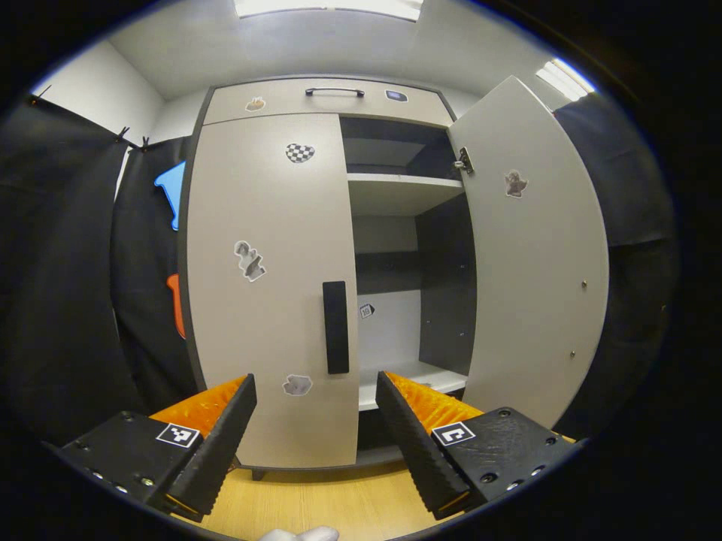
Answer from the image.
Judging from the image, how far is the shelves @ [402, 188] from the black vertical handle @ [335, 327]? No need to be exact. ~30 cm
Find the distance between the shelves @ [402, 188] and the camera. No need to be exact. ~42 cm
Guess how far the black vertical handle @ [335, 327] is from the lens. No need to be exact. ~32 cm
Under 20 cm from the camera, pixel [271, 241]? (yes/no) no
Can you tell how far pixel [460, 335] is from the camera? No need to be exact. ~48 cm
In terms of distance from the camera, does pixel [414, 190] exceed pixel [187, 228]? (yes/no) yes
